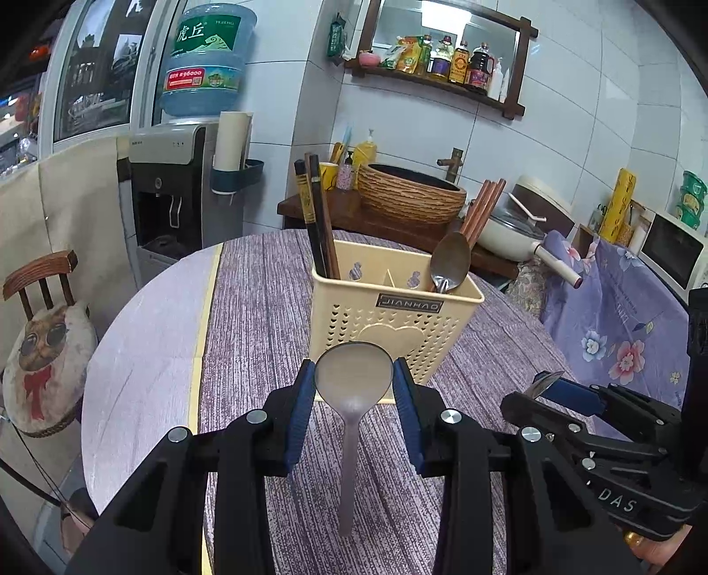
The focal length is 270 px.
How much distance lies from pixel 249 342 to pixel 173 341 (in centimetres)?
10.2

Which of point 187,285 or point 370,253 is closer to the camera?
point 370,253

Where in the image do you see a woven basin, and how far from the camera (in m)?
(409, 195), 0.727 m

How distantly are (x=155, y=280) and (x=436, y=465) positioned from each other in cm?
47.1

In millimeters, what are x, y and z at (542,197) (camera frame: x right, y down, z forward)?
(689, -367, 774)

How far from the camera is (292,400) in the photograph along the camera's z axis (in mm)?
88

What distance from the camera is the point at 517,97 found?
73.4 cm

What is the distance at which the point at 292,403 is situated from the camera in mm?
86

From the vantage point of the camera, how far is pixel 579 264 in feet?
2.152

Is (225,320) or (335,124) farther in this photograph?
(335,124)

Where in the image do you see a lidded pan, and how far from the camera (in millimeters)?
(515, 225), 670 millimeters

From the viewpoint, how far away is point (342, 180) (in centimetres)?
101.4

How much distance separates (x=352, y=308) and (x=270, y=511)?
18.6cm

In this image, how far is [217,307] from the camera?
354 millimetres

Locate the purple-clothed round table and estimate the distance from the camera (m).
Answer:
[257, 319], 0.353 m

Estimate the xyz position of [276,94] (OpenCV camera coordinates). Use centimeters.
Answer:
(-24.4, -63.2, 65.0)

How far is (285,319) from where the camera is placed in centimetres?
36.5

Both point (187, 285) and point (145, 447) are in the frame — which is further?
point (187, 285)

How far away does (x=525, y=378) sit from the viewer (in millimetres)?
345

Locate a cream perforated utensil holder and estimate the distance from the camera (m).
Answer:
[390,323], 0.212 m

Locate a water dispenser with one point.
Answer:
[177, 190]

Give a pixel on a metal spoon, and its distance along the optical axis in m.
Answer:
(449,261), 0.238 m

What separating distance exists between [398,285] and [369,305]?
0.079 metres
